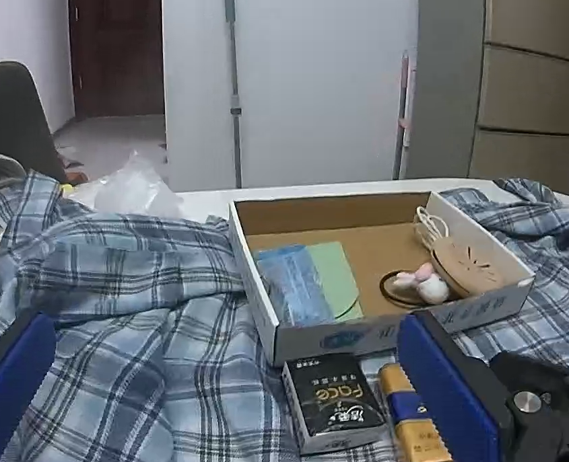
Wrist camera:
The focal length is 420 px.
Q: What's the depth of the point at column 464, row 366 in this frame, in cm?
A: 9 centimeters
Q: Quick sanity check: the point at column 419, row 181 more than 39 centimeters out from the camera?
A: Yes
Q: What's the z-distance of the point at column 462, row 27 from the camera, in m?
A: 1.09 meters
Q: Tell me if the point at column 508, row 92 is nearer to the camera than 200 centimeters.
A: Yes
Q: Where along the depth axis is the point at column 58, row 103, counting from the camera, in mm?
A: 3206 millimeters
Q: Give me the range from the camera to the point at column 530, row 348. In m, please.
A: 0.29 meters
